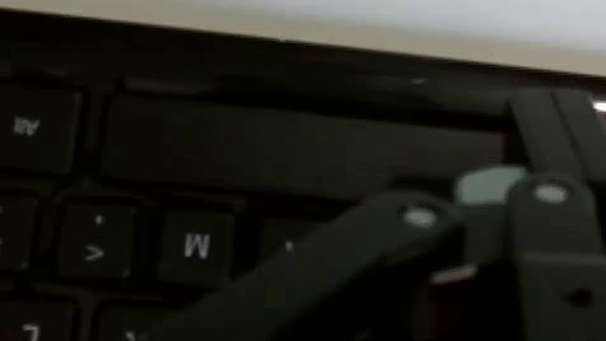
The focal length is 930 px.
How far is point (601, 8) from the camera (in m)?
0.220
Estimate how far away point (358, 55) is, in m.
0.198
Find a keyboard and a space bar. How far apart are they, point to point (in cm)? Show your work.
Keyboard: pixel (189, 59), depth ≈ 19.1 cm
Space bar: pixel (303, 149), depth ≈ 18.9 cm
Gap across the image ≈ 3.0 cm
Depth gap = 19.1 - 18.9 = 0.2 cm
Straight-line distance = √(gap across the image² + depth gap²) = √(3.0² + 0.2²) = 3.0 cm
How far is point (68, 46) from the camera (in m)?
0.188
